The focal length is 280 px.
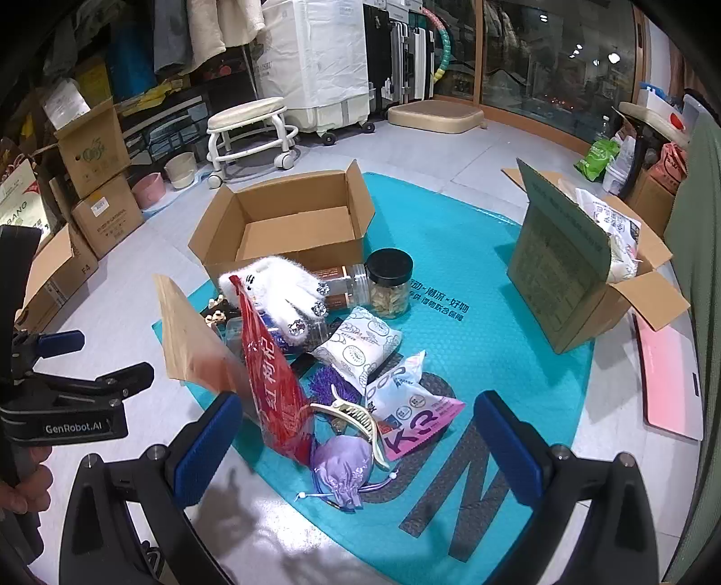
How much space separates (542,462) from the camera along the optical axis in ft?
0.20
